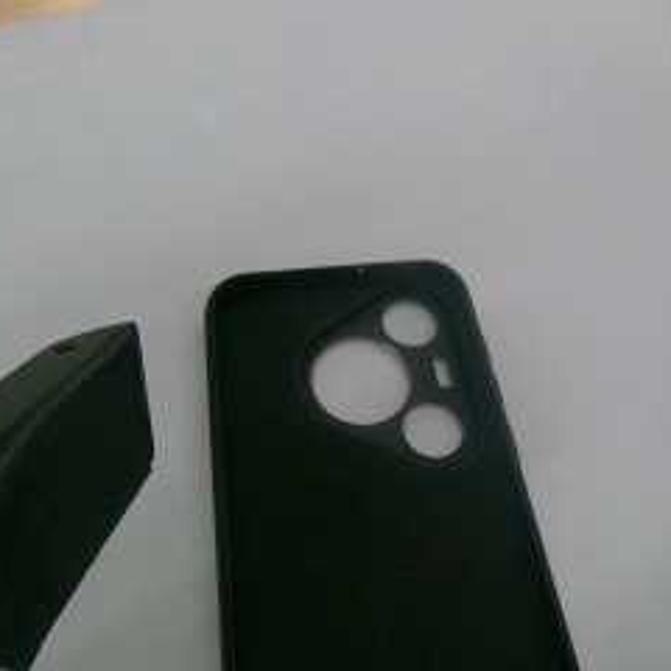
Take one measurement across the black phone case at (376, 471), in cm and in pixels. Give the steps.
Actual size ~ 8.3 cm
Edges: (216, 480), (518, 464)
Size in the image = sqrt((518 - 216)**2 + (480 - 464)**2) = 302 px
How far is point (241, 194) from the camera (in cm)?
21.4
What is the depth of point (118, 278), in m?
0.189
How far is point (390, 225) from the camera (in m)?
0.216
